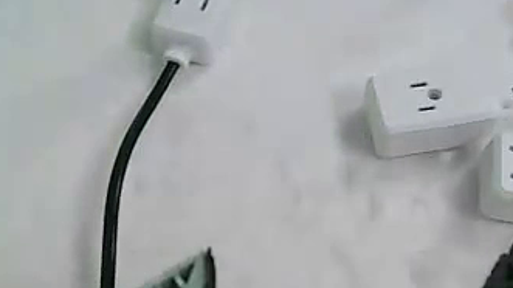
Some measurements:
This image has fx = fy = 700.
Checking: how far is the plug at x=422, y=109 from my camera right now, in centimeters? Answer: 27.6 cm
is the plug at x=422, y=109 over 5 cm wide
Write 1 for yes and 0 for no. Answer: 0
